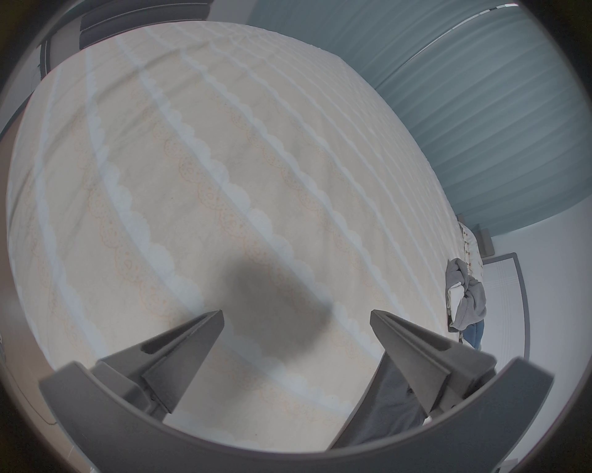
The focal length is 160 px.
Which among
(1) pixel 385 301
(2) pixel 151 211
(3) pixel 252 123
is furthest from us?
(1) pixel 385 301

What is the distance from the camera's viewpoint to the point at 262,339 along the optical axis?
0.11 m

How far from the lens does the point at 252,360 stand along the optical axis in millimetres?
97

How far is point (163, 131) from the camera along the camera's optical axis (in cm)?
10.3

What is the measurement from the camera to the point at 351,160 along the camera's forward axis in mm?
229

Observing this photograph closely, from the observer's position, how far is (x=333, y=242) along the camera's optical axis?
16.5 cm

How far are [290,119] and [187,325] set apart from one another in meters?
0.24

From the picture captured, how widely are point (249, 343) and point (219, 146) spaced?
0.17 metres

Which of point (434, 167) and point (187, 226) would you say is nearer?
point (187, 226)

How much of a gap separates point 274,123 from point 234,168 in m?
0.09

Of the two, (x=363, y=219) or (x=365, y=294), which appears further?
(x=363, y=219)

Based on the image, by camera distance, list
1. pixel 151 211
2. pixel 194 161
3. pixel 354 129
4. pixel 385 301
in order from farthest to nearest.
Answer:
1. pixel 354 129
2. pixel 385 301
3. pixel 194 161
4. pixel 151 211

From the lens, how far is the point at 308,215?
158 mm

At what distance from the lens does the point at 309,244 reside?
14.9 centimetres

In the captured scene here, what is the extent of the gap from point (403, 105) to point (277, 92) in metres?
1.33

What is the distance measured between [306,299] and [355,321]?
0.228ft

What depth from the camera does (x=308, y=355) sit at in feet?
0.39

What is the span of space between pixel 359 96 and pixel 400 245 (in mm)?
534

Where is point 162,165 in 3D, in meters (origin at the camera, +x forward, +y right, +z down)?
(0.099, -0.107, -0.058)

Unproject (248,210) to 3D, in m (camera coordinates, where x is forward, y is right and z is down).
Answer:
(0.128, -0.039, -0.022)

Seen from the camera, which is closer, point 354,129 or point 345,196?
point 345,196

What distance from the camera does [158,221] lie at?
9.1 cm

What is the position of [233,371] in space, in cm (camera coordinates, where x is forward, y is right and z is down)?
(8.8, -4.4, 9.5)
